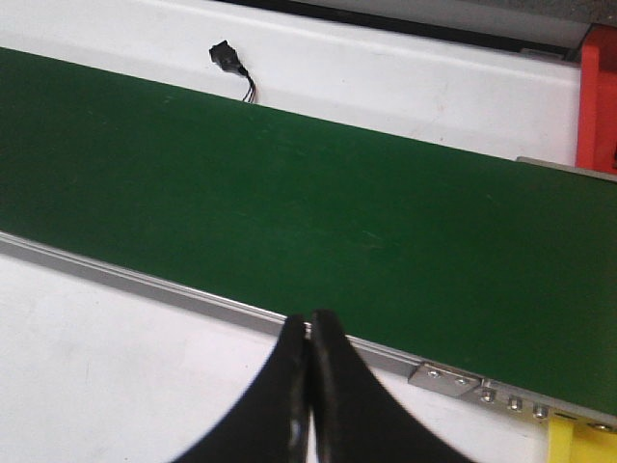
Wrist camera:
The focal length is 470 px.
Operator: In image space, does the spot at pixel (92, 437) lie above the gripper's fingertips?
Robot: no
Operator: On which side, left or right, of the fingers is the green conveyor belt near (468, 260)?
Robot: right
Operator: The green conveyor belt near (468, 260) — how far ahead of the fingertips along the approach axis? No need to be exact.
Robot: 16 cm
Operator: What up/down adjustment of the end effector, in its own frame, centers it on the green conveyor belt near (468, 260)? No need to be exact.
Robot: down: 5 cm
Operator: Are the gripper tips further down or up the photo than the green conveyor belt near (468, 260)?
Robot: down
